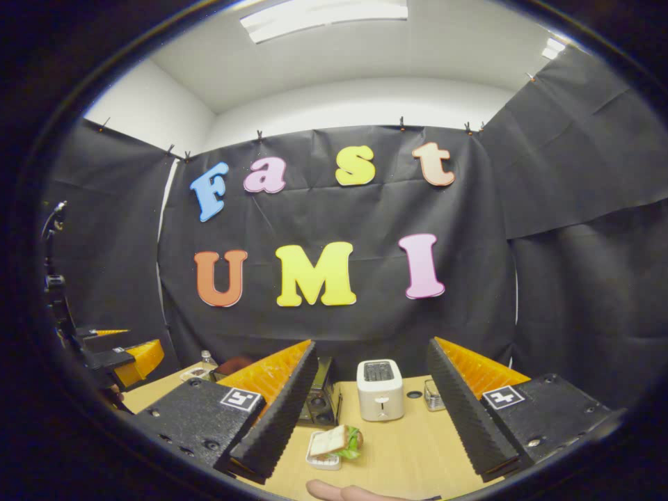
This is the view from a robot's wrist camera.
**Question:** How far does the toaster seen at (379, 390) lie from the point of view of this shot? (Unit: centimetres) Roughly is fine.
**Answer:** 45

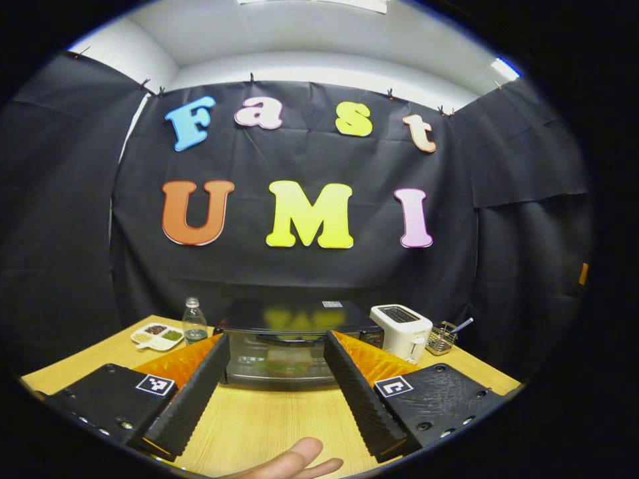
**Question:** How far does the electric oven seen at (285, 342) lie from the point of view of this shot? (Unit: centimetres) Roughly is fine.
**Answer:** 33

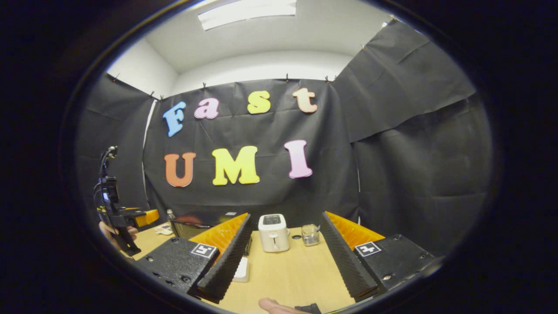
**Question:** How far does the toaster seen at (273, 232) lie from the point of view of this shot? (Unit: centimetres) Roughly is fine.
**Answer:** 51

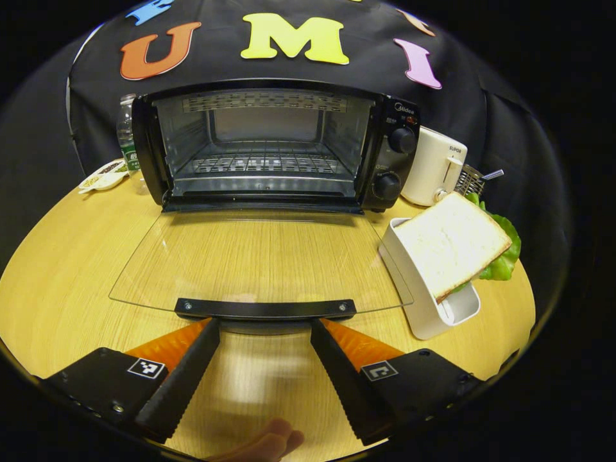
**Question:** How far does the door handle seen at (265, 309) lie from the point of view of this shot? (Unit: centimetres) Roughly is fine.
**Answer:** 14

